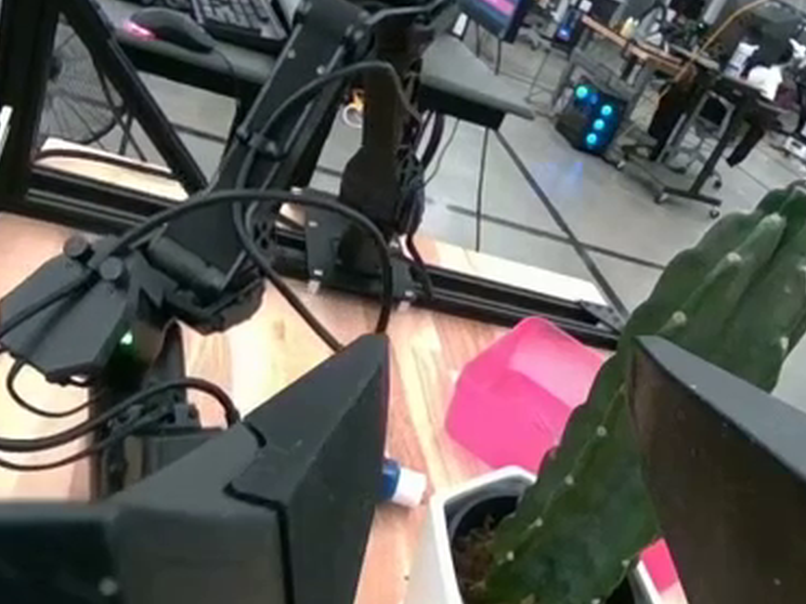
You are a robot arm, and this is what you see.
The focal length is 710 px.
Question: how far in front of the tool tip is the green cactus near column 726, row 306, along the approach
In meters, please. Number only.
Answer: 0.169

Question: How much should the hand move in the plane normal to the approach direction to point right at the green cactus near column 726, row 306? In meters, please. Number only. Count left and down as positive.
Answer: (-0.107, 0.072)

